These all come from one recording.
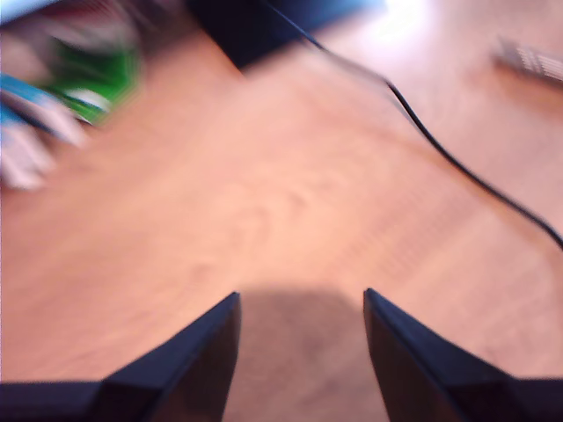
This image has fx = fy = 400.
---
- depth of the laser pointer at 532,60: 35.2 cm
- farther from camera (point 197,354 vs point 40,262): point 40,262
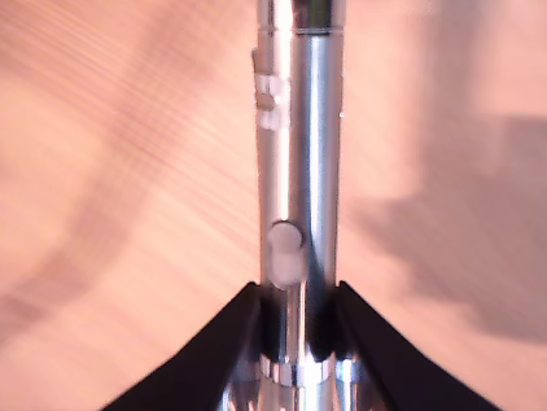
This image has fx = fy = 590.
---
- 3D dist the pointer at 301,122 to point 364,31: 7.4 cm
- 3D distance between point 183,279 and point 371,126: 8.7 cm
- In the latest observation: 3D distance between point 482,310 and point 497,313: 0.4 cm
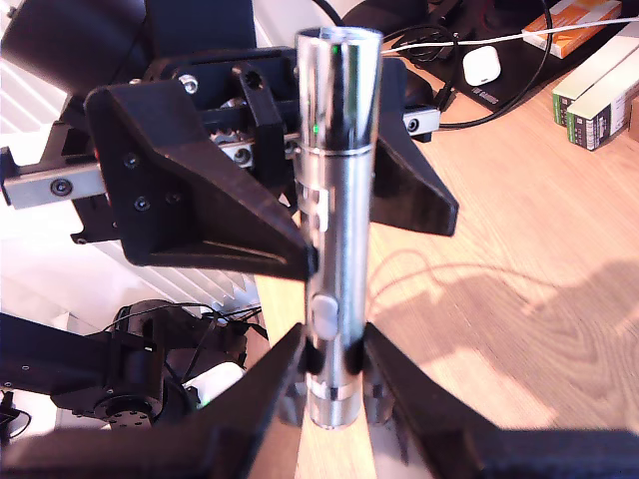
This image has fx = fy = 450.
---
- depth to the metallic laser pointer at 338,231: 10.0 cm
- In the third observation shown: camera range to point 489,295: 46.3 cm
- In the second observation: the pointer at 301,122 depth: 10.0 cm
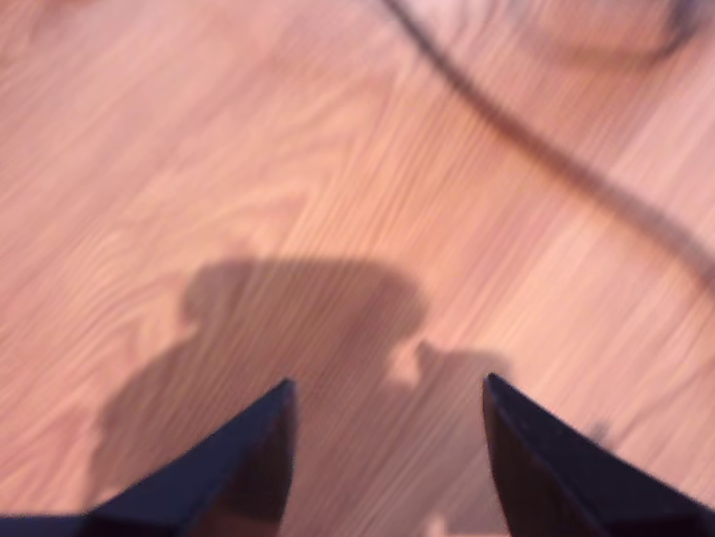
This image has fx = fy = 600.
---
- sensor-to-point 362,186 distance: 28.5 cm
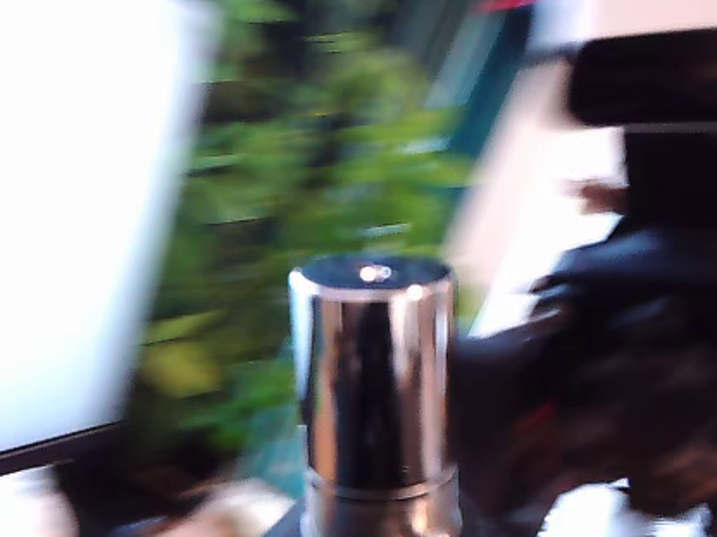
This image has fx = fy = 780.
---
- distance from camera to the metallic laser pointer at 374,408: 7.9 cm
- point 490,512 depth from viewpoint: 16.0 cm
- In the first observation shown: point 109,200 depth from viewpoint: 33.5 cm
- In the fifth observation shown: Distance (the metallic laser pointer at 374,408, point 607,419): 12.4 cm
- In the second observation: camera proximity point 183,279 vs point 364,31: point 364,31
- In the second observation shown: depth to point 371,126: 17.0 cm
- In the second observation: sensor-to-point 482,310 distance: 17.4 cm
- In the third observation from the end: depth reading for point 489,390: 41.3 cm
